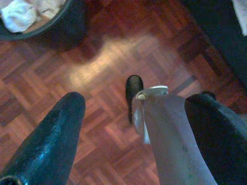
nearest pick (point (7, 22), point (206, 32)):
Point (7, 22)
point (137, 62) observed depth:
60.7cm
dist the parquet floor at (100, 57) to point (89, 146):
35.9cm
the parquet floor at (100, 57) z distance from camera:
60.1cm
